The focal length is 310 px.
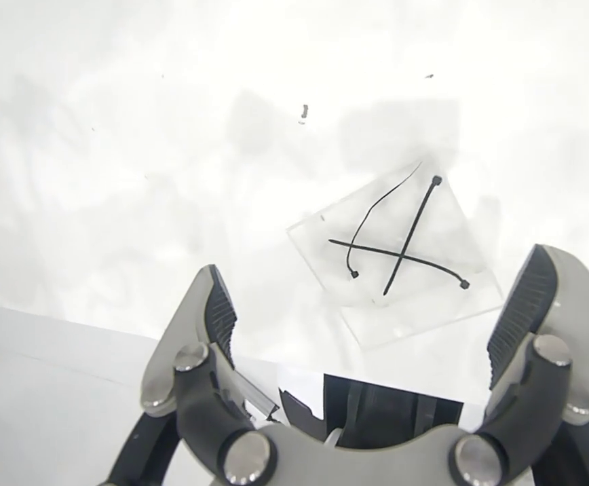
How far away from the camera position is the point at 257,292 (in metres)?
0.26

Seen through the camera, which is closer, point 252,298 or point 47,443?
point 252,298

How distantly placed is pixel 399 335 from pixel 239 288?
0.14m

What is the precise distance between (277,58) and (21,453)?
11.312ft

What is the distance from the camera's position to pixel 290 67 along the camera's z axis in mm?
187

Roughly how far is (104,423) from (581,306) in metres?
2.46

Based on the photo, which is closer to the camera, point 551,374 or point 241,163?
point 551,374

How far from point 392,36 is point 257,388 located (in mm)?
1456

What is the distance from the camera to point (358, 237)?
207 millimetres

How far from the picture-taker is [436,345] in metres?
0.21

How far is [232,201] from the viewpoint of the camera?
0.24m

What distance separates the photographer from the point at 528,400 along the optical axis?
55mm

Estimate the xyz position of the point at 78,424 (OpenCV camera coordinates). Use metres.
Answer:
(-1.219, 1.075, 2.132)

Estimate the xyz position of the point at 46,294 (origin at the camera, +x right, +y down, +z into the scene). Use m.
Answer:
(-0.241, 0.053, 0.376)

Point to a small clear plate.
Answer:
(448, 318)

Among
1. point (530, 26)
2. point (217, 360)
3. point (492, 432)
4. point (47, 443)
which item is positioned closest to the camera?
point (492, 432)

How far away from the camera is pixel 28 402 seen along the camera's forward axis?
88.11 inches

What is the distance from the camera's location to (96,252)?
0.32 m
